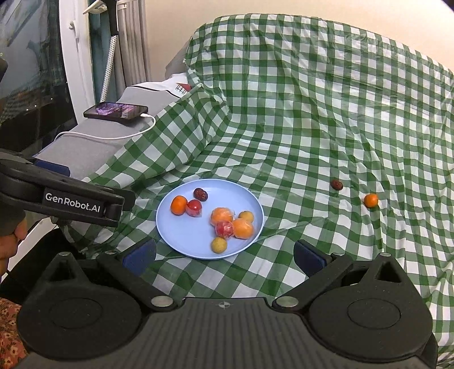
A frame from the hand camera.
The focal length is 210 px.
Prompt: Compared with 10 cm, is the light blue plate at (188, 235) wider?
A: No
B: Yes
Response: B

Prompt: To end up at the phone, should the large orange at (220, 214) be nudged left or right?
A: right
B: left
Response: B

Prompt: If the robot picked up the small orange fruit at (178, 203) and carried it to the checked cloth at (292, 104), would that object end up farther from the camera or closer to it than where it started?
A: closer
B: farther
Response: B

Prompt: Is the light blue plate at (188, 235) farther from or closer to the camera than the checked cloth at (292, 104)? State which.
A: closer
B: farther
Response: A

Prompt: To bring the checked cloth at (292, 104) to the small orange fruit at (178, 203), should the robot move it toward the left or the right side of the image?
A: left
B: right
Response: A

Prompt: To head to the light blue plate at (188, 235), should the phone move down or up in the image?
A: up
B: down
Response: B

